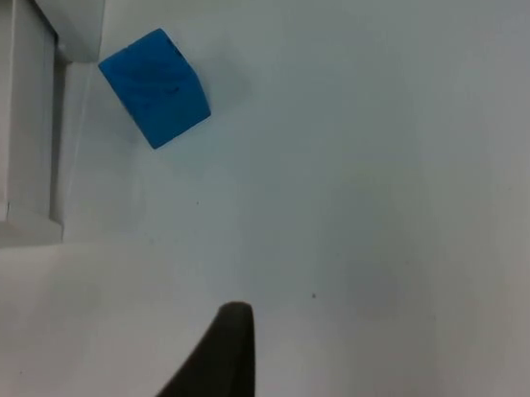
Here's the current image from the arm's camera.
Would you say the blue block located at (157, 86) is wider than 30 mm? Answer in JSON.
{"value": true}

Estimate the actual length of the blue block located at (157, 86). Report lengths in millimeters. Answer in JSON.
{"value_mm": 68}

